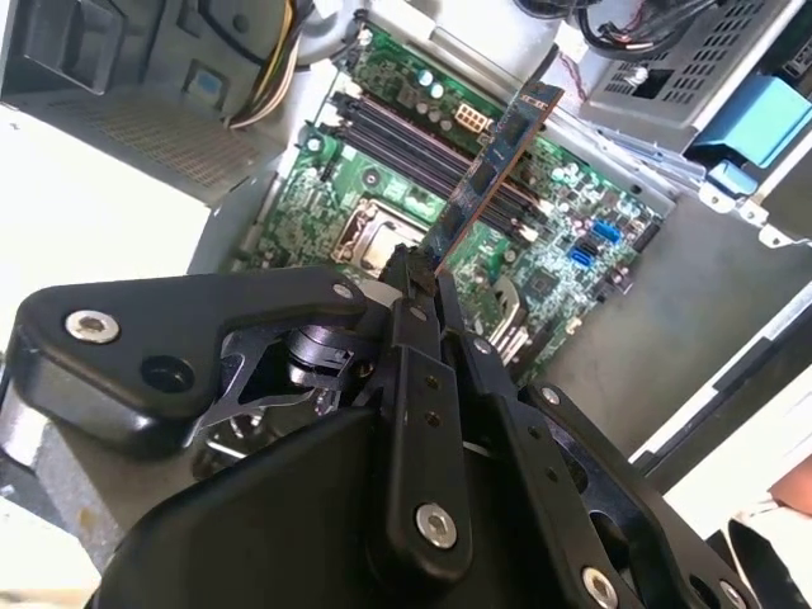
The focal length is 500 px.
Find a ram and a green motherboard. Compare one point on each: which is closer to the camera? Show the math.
Ram: pixel (496, 164), depth ≈ 15.5 cm
Green motherboard: pixel (379, 190), depth ≈ 34.7 cm
Depths: 15.5 < 34.7
Answer: ram
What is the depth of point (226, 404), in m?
0.091
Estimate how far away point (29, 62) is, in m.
0.186
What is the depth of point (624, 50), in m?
0.260
